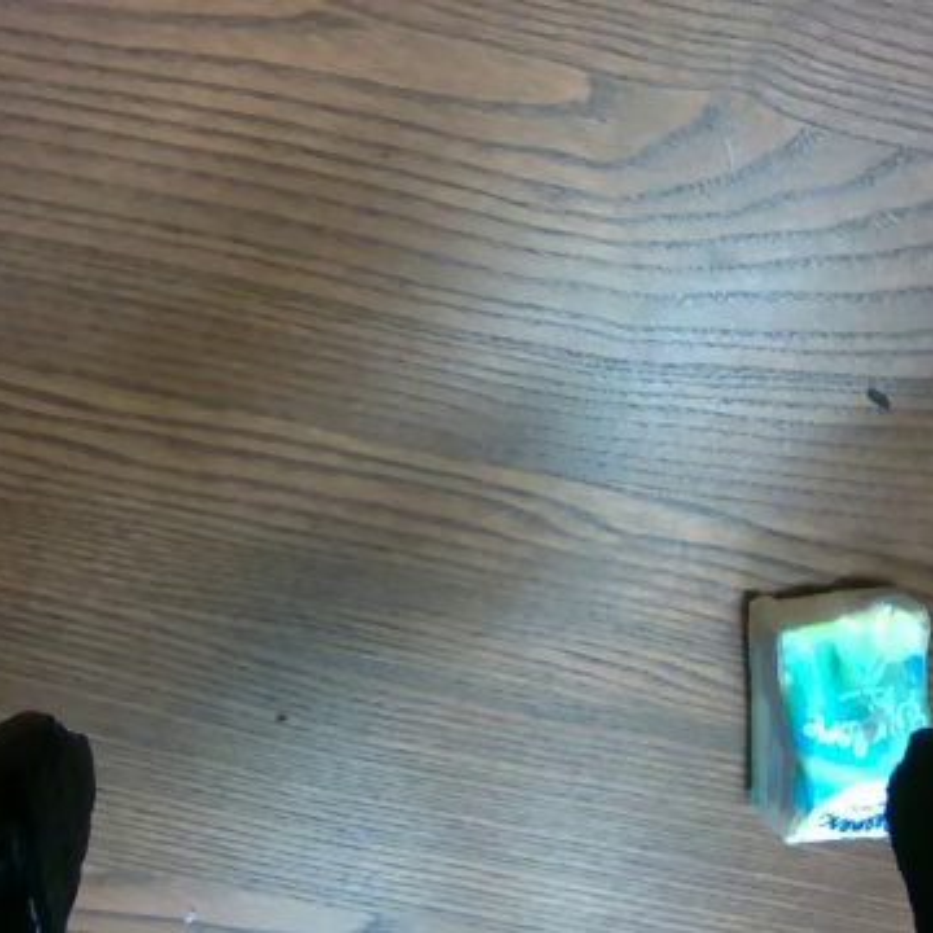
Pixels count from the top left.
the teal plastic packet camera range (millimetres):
249
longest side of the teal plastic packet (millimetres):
75
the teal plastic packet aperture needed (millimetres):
51
